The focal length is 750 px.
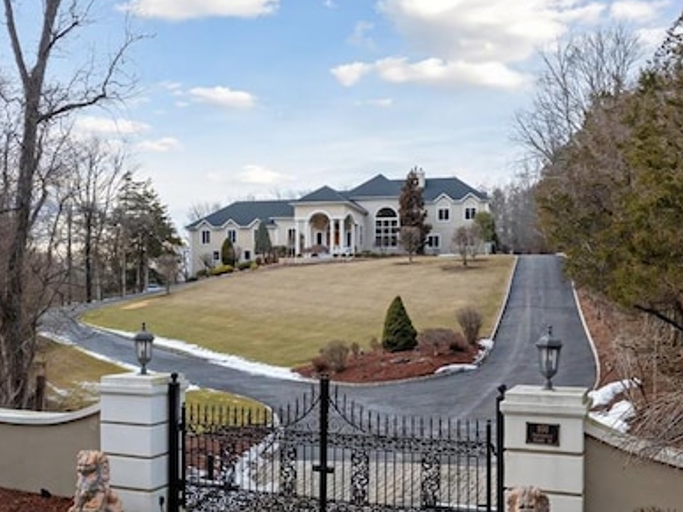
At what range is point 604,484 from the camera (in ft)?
22.4

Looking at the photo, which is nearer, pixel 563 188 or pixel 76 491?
pixel 76 491

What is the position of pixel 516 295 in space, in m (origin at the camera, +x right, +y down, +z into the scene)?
(9.55, 2.22, 40.95)

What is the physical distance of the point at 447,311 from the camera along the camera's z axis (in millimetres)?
35449

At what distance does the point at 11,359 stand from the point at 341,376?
39.8 ft

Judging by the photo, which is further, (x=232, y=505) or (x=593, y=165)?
(x=593, y=165)

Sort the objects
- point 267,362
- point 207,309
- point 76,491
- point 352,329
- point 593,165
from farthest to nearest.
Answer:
point 207,309 → point 352,329 → point 267,362 → point 593,165 → point 76,491

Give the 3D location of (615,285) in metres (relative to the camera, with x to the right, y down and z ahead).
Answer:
(3.70, 0.41, 10.18)

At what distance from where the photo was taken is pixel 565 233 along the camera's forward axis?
1247cm

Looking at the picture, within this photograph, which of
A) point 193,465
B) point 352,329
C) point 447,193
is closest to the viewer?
point 193,465

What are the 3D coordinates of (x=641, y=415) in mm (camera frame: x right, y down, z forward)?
(2250, 1202, 5555)

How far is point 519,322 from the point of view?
3353cm

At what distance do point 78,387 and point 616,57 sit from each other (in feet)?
78.9

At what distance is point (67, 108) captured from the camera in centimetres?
1367

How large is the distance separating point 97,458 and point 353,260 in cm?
5276

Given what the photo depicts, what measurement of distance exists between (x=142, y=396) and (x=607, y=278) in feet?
22.3

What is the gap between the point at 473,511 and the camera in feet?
27.0

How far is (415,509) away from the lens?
843 cm

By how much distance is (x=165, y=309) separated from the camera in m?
44.0

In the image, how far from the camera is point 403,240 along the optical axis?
61748mm

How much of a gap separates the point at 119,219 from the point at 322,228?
18304 mm

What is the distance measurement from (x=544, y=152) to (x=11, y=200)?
2402 centimetres

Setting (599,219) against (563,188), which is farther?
(563,188)
